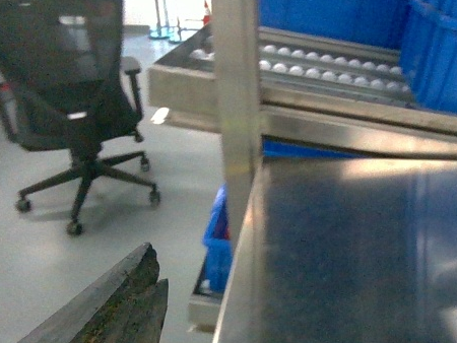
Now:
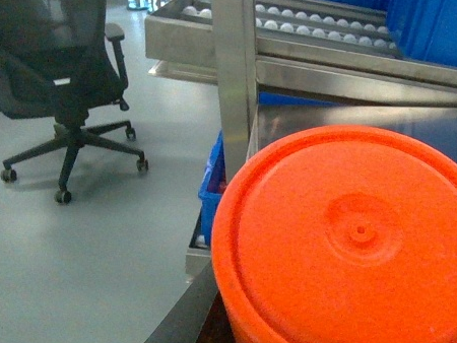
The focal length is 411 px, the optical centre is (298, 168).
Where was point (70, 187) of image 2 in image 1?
[82, 218]
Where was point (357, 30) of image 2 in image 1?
[370, 71]
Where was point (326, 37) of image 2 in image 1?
[336, 80]
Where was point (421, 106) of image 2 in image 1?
[435, 158]
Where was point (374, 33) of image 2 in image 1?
[387, 75]
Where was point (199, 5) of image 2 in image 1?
[209, 47]
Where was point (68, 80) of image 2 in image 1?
[83, 114]
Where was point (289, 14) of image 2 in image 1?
[300, 55]
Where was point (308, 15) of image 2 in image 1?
[319, 56]
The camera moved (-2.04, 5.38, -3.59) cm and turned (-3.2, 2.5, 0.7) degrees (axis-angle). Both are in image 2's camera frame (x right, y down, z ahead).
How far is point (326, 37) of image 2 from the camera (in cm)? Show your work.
Same point in image 1: (336, 80)
Lens distortion: small
Corrected for the turn = (336, 80) rotated by (3.2, -2.5, -0.7) degrees = (317, 56)
Shift in y = 56 − 37 = 19 px
Pixels from centre = 56 − 168 = -112 px
Depth = (focal length × move down − pixels from centre × move ahead) ÷ shift = (411 × 5.38 − (-112) × (-3.59)) ÷ 19 = (2211.18 − 402.08) ÷ 19 = 1809.1 ÷ 19 = 95.2 cm
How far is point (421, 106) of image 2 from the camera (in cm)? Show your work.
Same point in image 1: (435, 158)
Lens distortion: small
Corrected for the turn = (435, 158) rotated by (3.2, -2.5, -0.7) degrees = (415, 134)
Shift in y = 134 − 106 = 28 px
Pixels from centre = 134 − 168 = -34 px
Depth = (focal length × move down − pixels from centre × move ahead) ÷ shift = (411 × 5.38 − (-34) × (-3.59)) ÷ 28 = (2211.18 − 122.06) ÷ 28 = 2089.12 ÷ 28 = 74.6 cm
